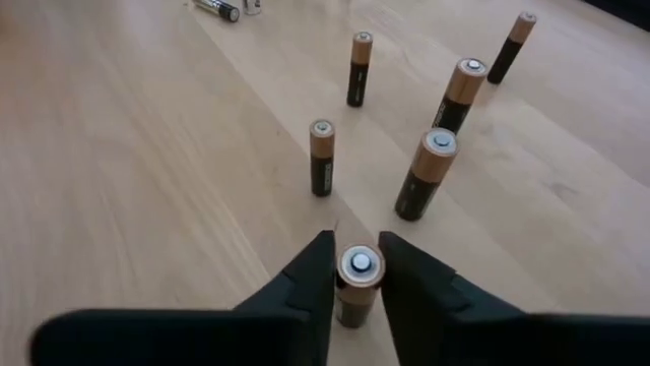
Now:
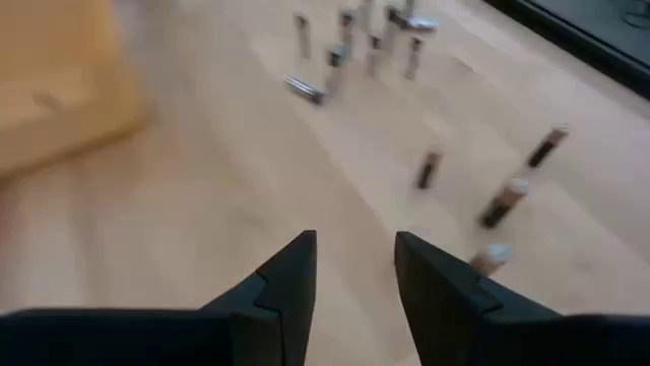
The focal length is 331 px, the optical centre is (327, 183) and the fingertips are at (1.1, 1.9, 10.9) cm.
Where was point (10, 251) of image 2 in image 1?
out of view
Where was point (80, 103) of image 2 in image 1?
out of view
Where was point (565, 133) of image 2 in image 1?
[531, 25]
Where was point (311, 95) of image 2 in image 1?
[218, 8]
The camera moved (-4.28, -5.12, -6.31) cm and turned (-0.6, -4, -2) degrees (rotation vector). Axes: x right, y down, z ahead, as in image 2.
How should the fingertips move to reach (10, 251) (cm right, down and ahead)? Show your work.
In image 1: out of view, so can't triangulate
Depth: about 22.9 cm
Right of the camera: about -22.2 cm
Down from the camera: about 4.8 cm
Offset = (right, down, depth) - fingertips = (-22.2, 4.8, 22.9) - (1.1, 1.9, 10.9) = (-23.3, 2.9, 12.0) cm
If I closed now, would that point be between the fingertips? no
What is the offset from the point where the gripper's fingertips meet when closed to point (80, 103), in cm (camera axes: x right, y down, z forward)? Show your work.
In image 1: out of view, so can't triangulate
Depth: about 24.8 cm
Right of the camera: about -18.7 cm
Down from the camera: about -6.1 cm
Offset = (right, down, depth) - fingertips = (-18.7, -6.1, 24.8) - (1.1, 1.9, 10.9) = (-19.8, -8.0, 13.9) cm
If I closed now, would that point be between the fingertips? no
